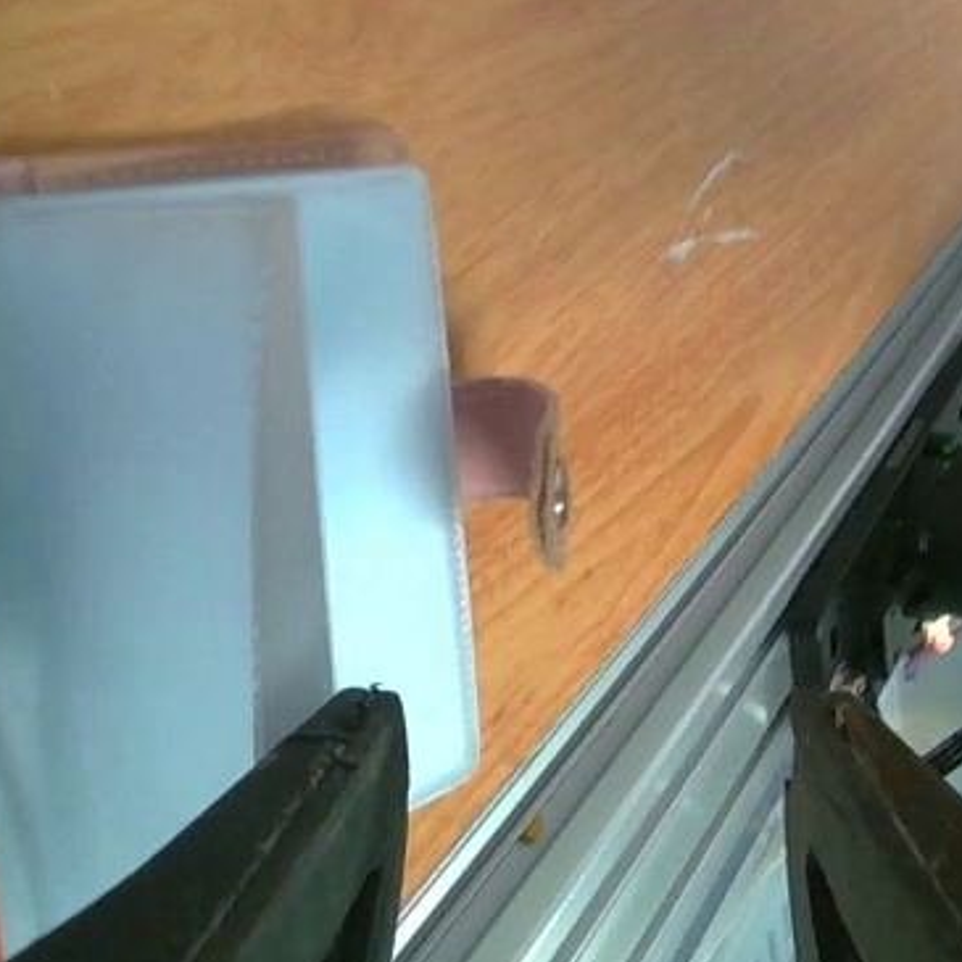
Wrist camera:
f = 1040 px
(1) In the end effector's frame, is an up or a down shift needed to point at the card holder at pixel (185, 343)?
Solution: Move up.
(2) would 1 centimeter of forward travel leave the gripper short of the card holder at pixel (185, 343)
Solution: Yes
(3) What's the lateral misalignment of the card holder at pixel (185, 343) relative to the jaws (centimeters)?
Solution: Best guess: 4.0 centimeters left.
